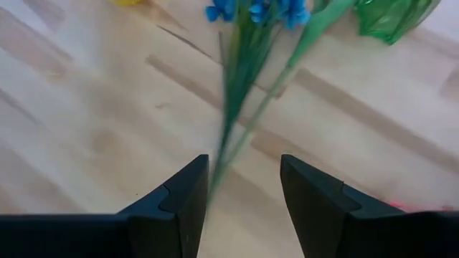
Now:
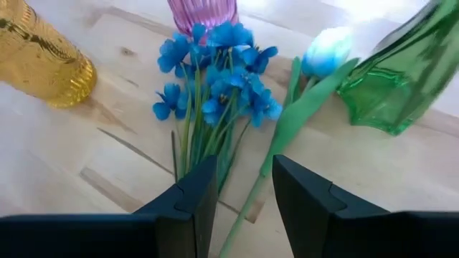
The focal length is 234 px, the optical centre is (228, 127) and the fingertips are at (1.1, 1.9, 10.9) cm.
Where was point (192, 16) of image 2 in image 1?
out of view
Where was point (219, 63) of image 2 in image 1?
out of view
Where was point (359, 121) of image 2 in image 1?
[366, 32]
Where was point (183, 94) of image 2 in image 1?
[230, 0]
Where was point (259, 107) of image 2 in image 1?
[295, 13]
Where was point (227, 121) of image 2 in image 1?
[267, 22]
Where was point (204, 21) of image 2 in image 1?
out of view
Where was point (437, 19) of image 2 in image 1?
out of view
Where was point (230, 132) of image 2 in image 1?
[268, 32]
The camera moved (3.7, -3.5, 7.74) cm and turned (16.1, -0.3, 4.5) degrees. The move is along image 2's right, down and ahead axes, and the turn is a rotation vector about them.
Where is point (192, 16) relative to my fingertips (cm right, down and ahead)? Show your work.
Match in image 1: out of view, so can't triangulate
Depth ≈ 21.7 cm
Right of the camera = (x - centre x) · depth / focal length = (192 - 228) · 21.7 / 234 = -3.3 cm
Down from the camera = (y - centre y) · depth / focal length = (16 - 127) · 21.7 / 234 = -10.3 cm
From the fingertips = (right, down, depth) - fingertips = (-3.3, -10.3, 21.7) - (1.1, 1.9, 10.9) = (-4.4, -12.2, 10.8) cm
If I closed now, would that point be between the fingertips? no
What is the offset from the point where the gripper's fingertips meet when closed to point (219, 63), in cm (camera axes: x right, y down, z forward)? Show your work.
Match in image 1: out of view, so can't triangulate
Depth ≈ 19.6 cm
Right of the camera = (x - centre x) · depth / focal length = (219 - 228) · 19.6 / 234 = -0.8 cm
Down from the camera = (y - centre y) · depth / focal length = (63 - 127) · 19.6 / 234 = -5.4 cm
From the fingertips = (right, down, depth) - fingertips = (-0.8, -5.4, 19.6) - (1.1, 1.9, 10.9) = (-1.9, -7.3, 8.7) cm
If I closed now, would that point be between the fingertips? no
